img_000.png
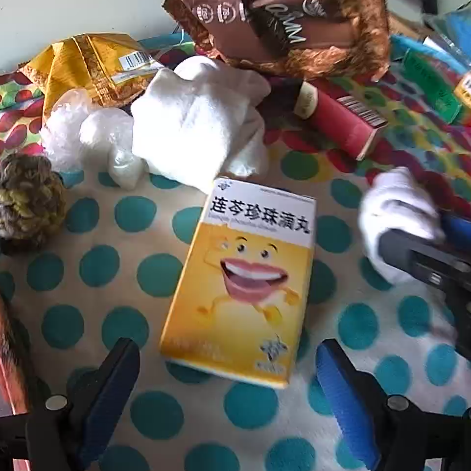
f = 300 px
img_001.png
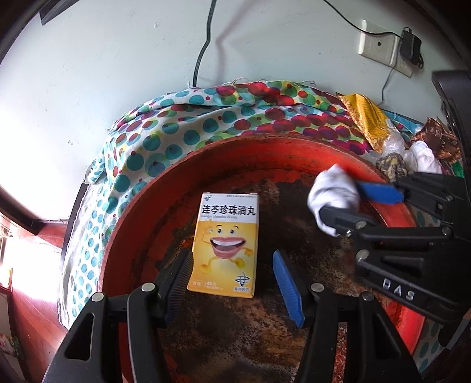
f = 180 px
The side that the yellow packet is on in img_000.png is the left.
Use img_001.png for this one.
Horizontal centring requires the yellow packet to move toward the left.
